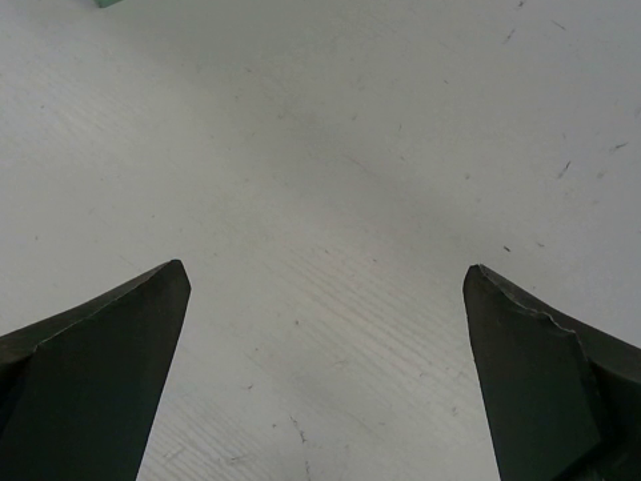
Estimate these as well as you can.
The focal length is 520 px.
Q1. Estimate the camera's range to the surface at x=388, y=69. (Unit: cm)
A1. Looks like 34.6 centimeters.

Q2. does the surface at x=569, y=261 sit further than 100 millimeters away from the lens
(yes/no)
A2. yes

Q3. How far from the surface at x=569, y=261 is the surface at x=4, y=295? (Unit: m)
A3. That's roughly 0.334 meters.

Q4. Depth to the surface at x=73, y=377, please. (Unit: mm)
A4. I'd say 92 millimeters.

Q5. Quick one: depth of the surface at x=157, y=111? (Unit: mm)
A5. Estimated at 336 millimeters.

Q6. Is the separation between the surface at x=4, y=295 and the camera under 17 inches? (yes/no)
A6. yes

